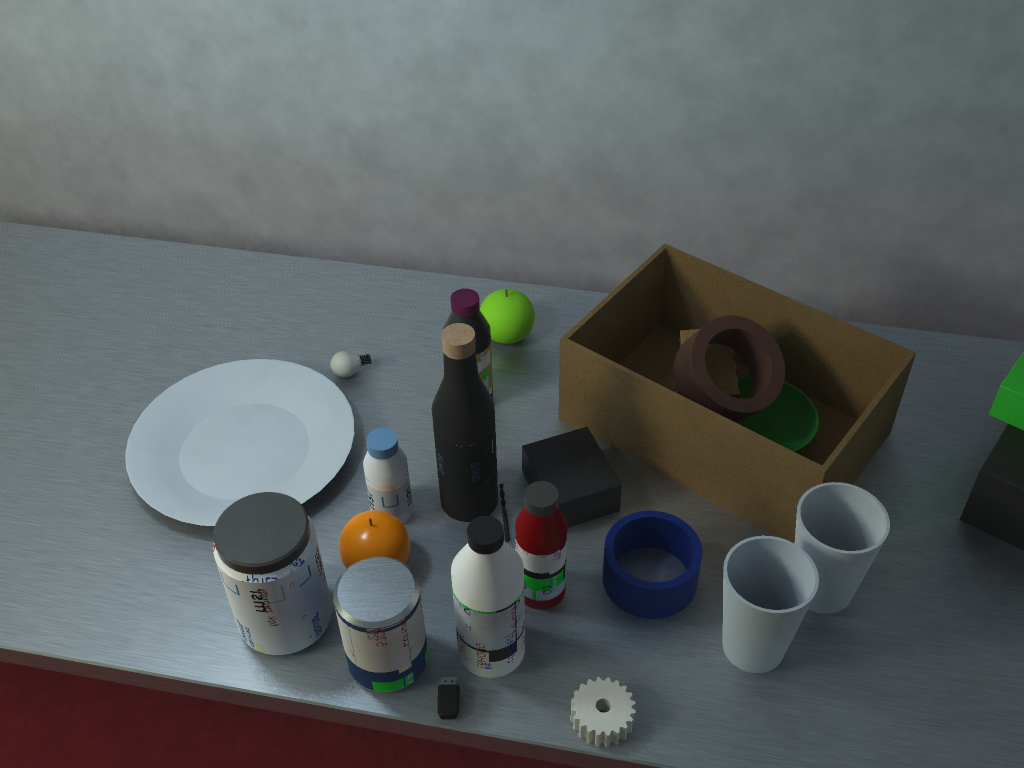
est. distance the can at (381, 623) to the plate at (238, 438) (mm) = 377
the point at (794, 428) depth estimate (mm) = 1231
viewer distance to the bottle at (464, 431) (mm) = 1065
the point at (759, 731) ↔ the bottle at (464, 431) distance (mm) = 373
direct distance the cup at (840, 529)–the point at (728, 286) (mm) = 311
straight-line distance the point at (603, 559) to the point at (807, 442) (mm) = 260
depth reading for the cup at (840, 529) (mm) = 1077
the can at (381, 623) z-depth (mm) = 949
